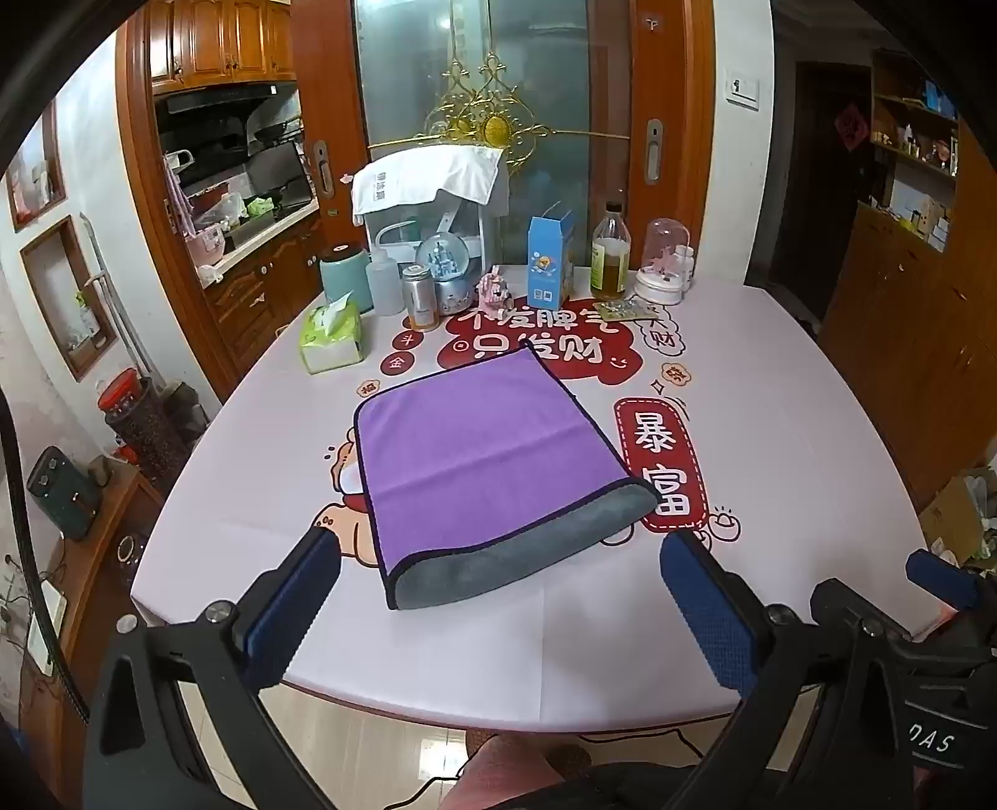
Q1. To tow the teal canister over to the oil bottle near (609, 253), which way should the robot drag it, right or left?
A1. Right.

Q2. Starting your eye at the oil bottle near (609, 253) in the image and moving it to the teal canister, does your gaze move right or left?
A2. Left.

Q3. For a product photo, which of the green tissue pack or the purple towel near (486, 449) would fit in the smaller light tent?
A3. The green tissue pack.

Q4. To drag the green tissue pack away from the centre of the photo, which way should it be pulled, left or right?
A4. Left.

